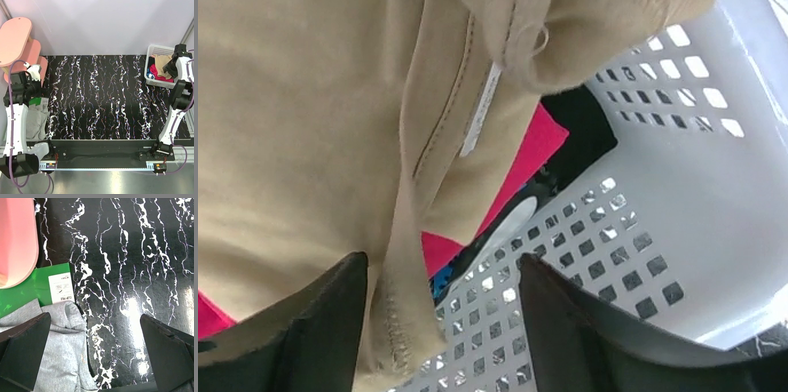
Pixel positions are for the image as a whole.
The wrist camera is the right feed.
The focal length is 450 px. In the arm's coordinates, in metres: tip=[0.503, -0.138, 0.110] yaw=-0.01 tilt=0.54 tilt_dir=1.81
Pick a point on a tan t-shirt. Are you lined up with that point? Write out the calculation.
Tan t-shirt: at (246, 97)
Spot straight below the gripper: (440, 264)
Error right in the image ≈ -0.058 m
Error up in the image ≈ 0.054 m
Image right, in the arm's axes = (cos(yaw), sin(yaw)) = (cos(-0.01), sin(-0.01)) = (1.000, -0.010)
Image up, in the arm's axes = (-sin(yaw), cos(yaw)) = (0.010, 1.000)
Move = error right × image right + error up × image up = -0.058 × (1.000, -0.010) + 0.054 × (0.010, 1.000) = (-0.057, 0.055) m
Goal = tip + move = (0.503, -0.138) + (-0.057, 0.055) = (0.446, -0.083) m
Length of the move = √((-0.057)² + 0.055²) = 0.079 m
Lined up (within 0.02 m)? 0.079 ≥ 0.02, so no
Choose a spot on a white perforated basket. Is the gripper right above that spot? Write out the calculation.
White perforated basket: at (693, 213)
Spot straight below the gripper: (440, 264)
Error right in the image ≈ 0.085 m
Error up in the image ≈ 0.014 m
Image right, in the arm's axes = (cos(yaw), sin(yaw)) = (cos(-0.01), sin(-0.01)) = (1.000, -0.010)
Image up, in the arm's axes = (-sin(yaw), cos(yaw)) = (0.010, 1.000)
Move = error right × image right + error up × image up = 0.085 × (1.000, -0.010) + 0.014 × (0.010, 1.000) = (0.085, 0.013) m
Goal = tip + move = (0.503, -0.138) + (0.085, 0.013) = (0.588, -0.125) m
Length of the move = √(0.085² + 0.013²) = 0.086 m
Lined up (within 0.02 m)? 0.086 ≥ 0.02, so no
